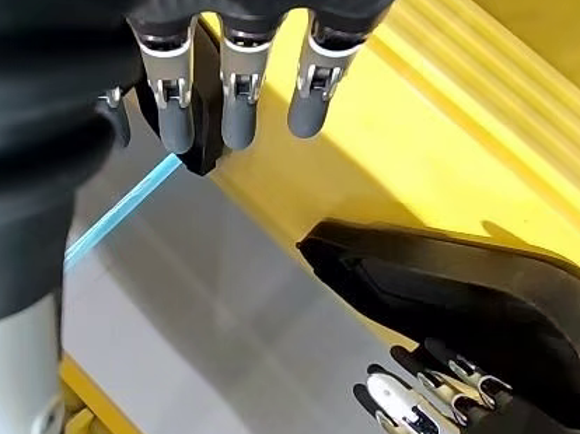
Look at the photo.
the spot at pixel (14, 98) depth from viewpoint (cm) ... 5
the spot at pixel (425, 219) depth value (cm) ... 39
estimated depth of the spot at pixel (300, 109) (cm) ... 17
distance from the spot at pixel (425, 219) to the spot at pixel (14, 98) (cm) ... 37
the spot at pixel (6, 423) depth (cm) ... 7
